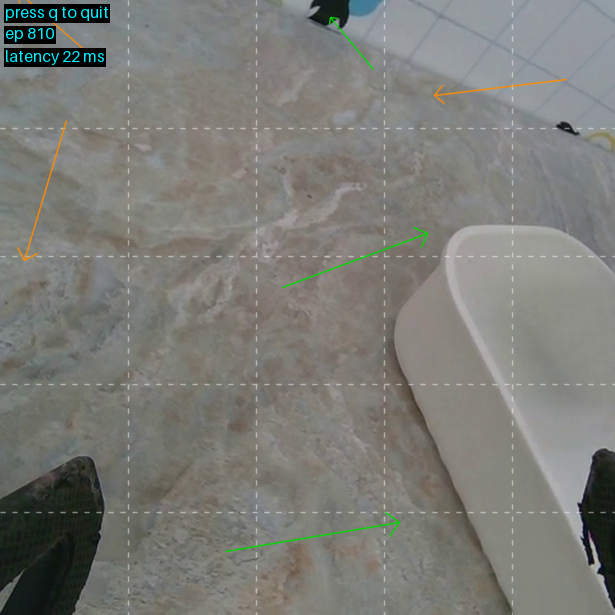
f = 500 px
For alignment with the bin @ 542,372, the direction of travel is right.
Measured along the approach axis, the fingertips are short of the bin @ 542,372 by two hundred ten millimetres.
